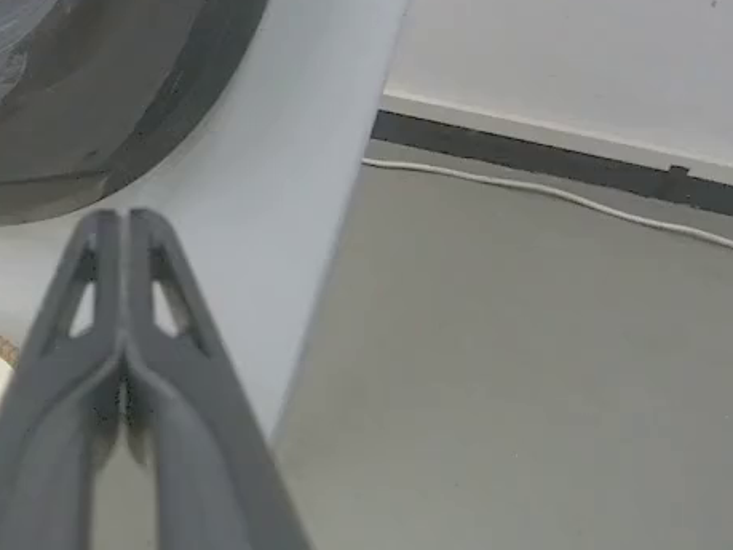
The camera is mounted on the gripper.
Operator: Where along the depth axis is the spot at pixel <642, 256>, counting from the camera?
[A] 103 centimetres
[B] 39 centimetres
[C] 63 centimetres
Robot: A
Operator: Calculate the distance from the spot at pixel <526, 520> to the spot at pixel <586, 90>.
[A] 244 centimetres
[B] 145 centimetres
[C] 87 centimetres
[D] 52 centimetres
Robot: D
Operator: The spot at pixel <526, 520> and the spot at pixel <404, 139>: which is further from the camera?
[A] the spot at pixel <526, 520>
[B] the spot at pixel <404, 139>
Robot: B
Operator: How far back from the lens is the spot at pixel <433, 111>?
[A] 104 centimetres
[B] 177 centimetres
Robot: A
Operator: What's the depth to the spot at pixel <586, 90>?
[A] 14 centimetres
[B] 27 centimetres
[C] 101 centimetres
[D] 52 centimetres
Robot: C
